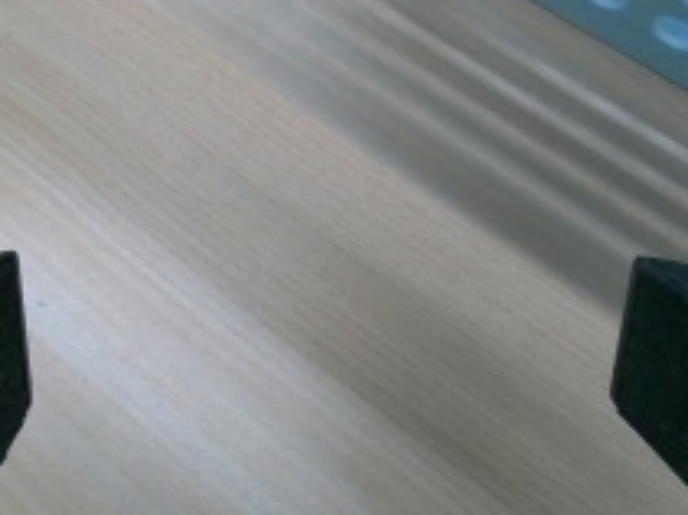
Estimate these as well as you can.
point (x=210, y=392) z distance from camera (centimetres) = 16.0
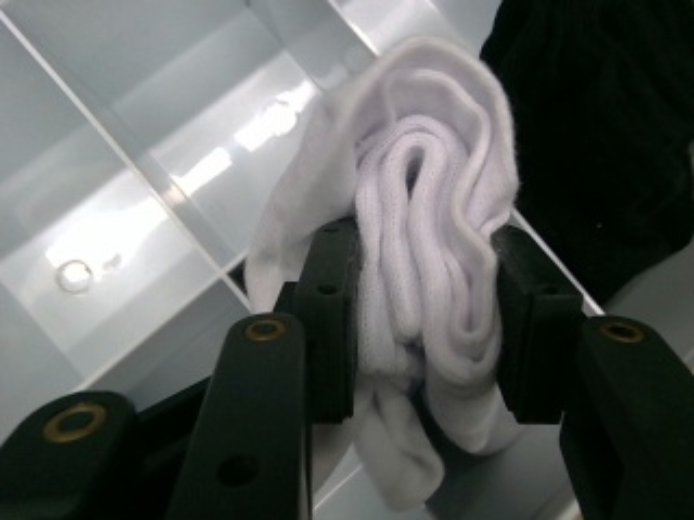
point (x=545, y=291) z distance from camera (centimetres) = 7.5
